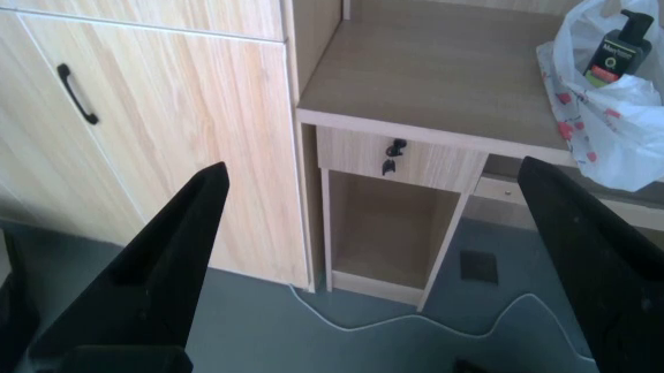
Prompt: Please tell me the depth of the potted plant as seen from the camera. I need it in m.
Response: not in the image

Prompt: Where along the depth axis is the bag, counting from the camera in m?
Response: 0.483

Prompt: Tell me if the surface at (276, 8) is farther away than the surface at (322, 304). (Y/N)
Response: N

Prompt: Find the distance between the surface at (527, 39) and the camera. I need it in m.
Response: 0.755

